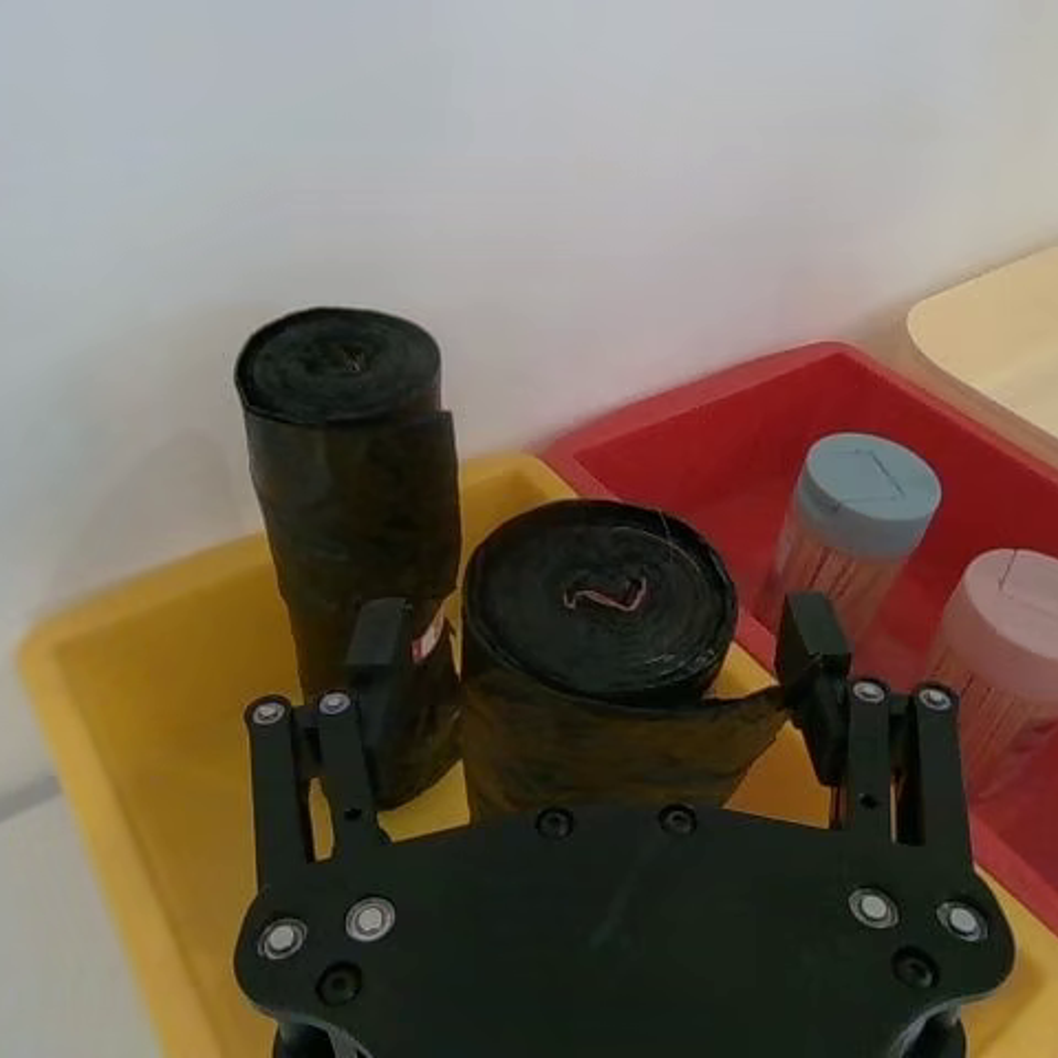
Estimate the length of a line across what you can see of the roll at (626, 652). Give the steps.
Actual span ≈ 4.4 cm
Edges: (463, 663), (729, 646)
Span in the image = √((729 − 463)² + (663 − 646)²) = 267 px
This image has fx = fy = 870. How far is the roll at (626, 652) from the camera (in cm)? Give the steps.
Depth = focal length × actual span ÷ span in the image = 870 × 4.4 ÷ 267 = 14.3 cm
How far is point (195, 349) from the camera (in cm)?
23.5
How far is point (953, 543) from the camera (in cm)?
38.4
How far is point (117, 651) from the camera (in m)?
0.256
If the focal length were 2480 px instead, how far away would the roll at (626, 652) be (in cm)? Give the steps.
Depth = focal length × actual span ÷ span in the image = 2480 × 4.4 ÷ 267 = 40.9 cm
